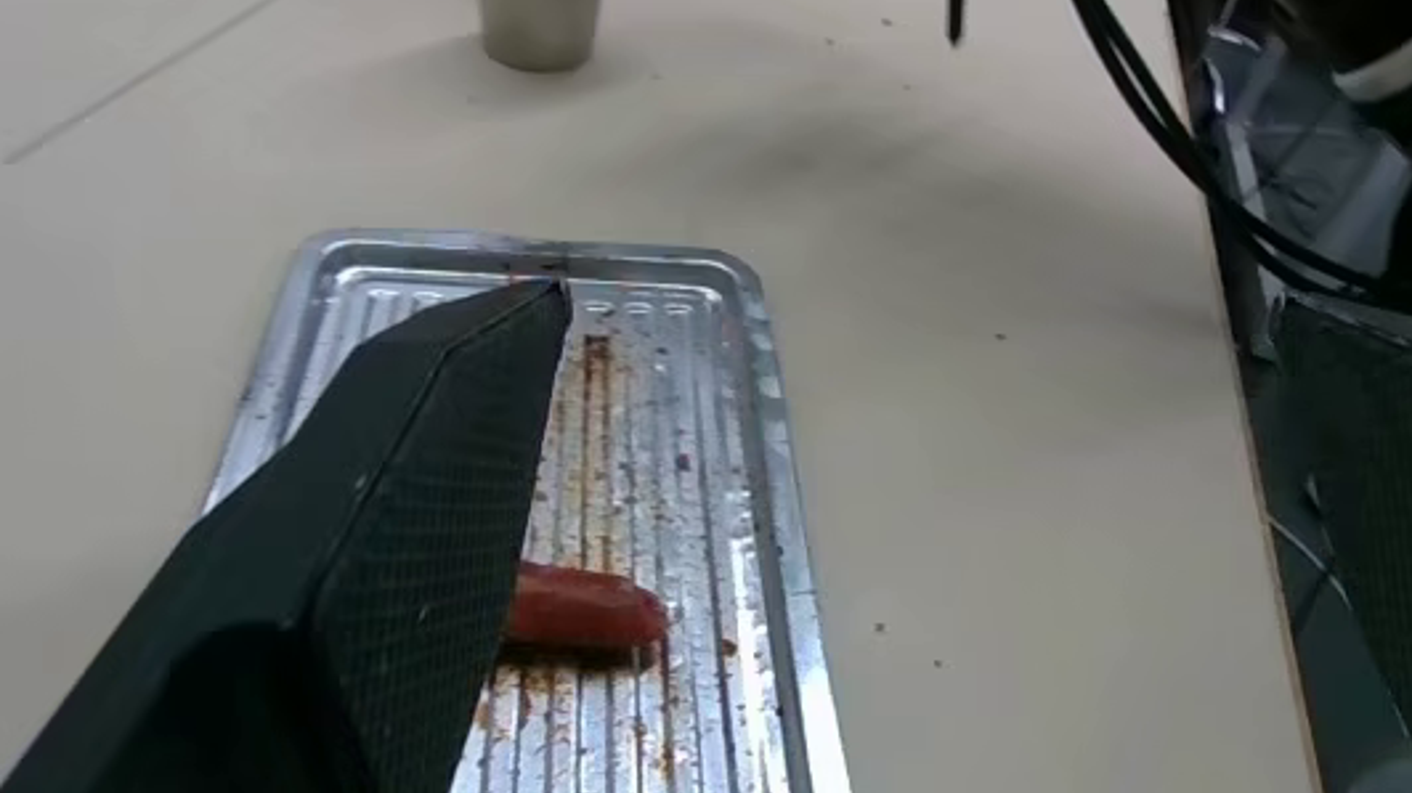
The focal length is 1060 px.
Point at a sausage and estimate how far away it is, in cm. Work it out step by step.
Pixel: (569, 608)
Edges: (582, 651), (592, 572)
Span in pixels = sqrt((592 - 582)^2 + (651 - 572)^2) = 80 px
True span ≈ 1.7 cm
Distance from the camera = focal length * true span / span in pixels = 1060 * 1.7 / 80 = 22.5 cm
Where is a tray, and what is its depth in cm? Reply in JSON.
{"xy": [686, 767], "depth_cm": 21.5}
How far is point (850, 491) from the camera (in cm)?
28.7
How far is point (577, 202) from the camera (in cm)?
36.2
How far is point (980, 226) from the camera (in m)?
0.40
